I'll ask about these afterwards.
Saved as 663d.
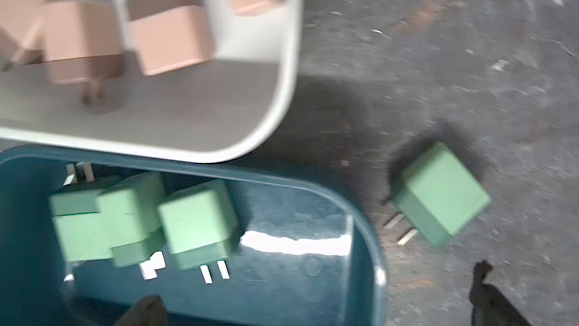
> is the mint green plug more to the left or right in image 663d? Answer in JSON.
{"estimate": "right"}
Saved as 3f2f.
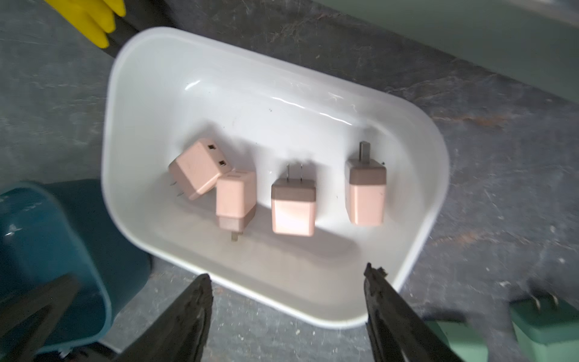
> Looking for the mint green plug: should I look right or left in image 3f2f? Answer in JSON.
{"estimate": "right"}
